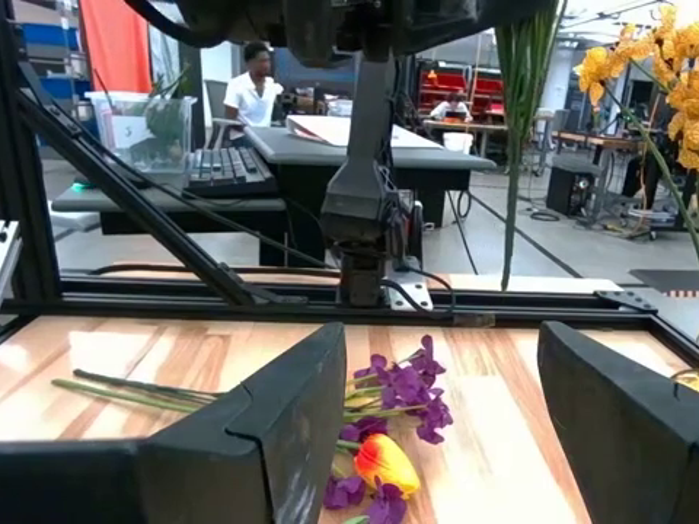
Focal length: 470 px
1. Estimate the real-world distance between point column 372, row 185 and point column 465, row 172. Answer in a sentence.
That's roughly 19.2 in.
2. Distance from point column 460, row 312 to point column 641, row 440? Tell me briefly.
About 19.6 in, straight-line.
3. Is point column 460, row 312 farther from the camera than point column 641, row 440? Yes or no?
Yes
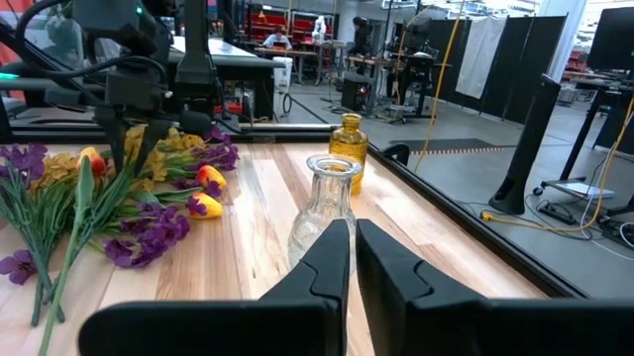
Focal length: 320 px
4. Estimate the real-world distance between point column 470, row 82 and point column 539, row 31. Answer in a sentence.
That's roughly 41.7 in.
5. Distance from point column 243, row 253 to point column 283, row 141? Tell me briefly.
About 15.1 in, straight-line.
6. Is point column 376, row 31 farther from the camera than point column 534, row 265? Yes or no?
Yes
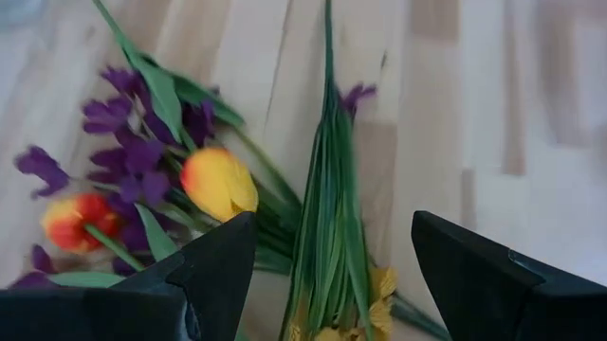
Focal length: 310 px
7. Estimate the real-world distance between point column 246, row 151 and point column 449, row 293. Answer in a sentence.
That's roughly 5.9 in.
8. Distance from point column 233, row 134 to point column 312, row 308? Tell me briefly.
About 4.7 in, straight-line.
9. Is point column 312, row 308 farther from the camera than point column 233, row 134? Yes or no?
No
